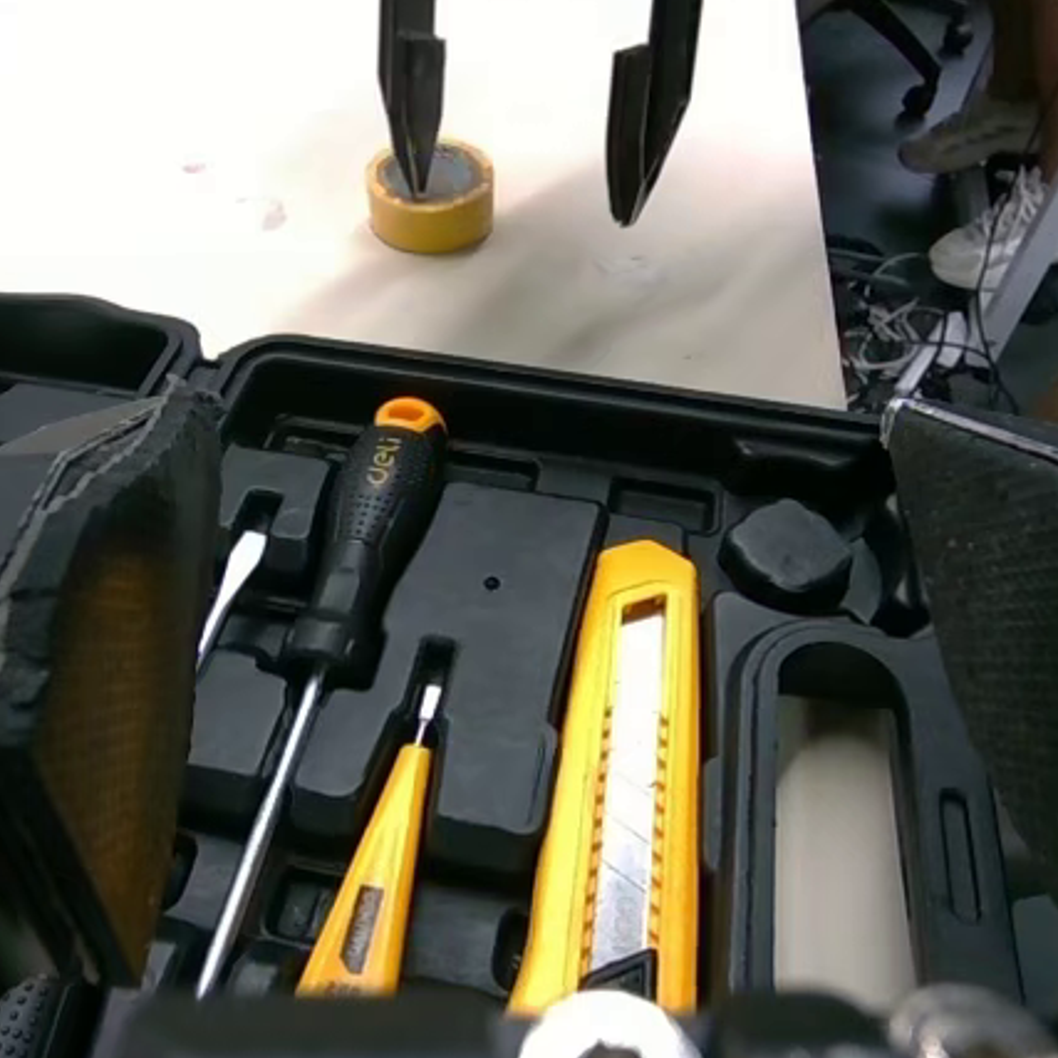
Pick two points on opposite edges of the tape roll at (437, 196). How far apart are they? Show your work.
True size: about 4.1 cm
Edge pixels: (370, 196), (491, 196)
Apparent size = 491 - 370 = 121 px
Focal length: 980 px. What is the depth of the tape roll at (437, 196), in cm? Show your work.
Depth = focal length * true size / apparent size = 980 * 4.1 / 121 = 33.2 cm
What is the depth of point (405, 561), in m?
0.23
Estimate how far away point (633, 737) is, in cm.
19.8
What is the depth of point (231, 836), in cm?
19.4
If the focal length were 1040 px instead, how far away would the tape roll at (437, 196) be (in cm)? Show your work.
Depth = focal length * true size / apparent size = 1040 * 4.1 / 121 = 35.2 cm
